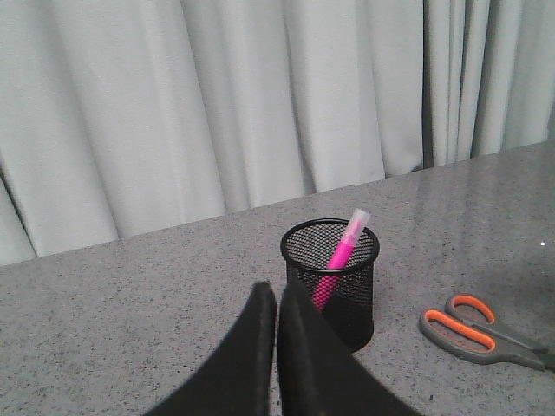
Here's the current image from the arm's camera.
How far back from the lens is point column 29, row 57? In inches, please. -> 19.2
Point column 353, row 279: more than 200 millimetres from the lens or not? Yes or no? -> yes
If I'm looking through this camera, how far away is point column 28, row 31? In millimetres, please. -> 481
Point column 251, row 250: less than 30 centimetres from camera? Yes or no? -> no
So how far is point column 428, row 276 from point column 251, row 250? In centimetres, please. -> 22.2
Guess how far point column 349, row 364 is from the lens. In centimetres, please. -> 7.5
